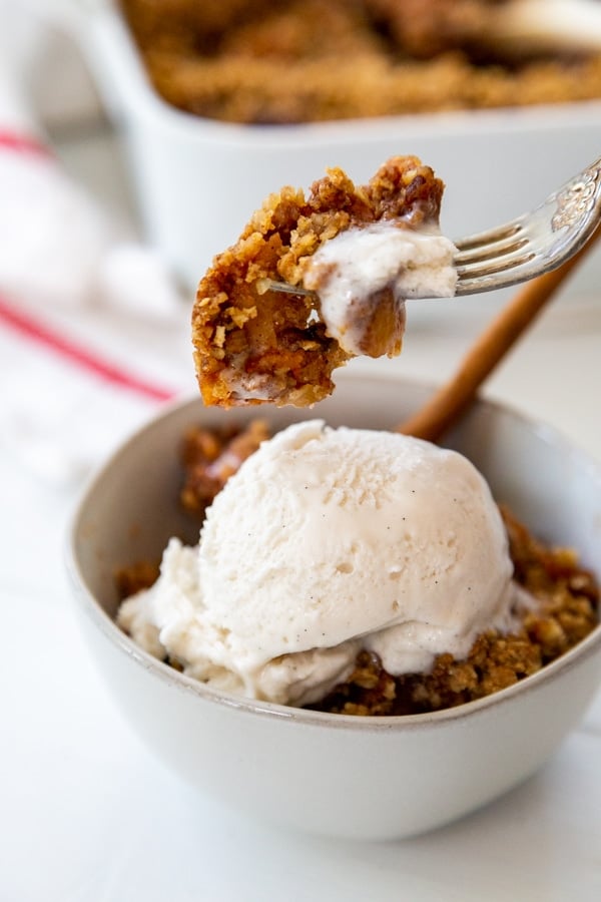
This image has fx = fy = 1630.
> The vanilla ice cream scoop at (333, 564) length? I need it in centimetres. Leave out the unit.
7.2
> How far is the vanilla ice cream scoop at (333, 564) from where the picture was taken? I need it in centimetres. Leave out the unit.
29.7
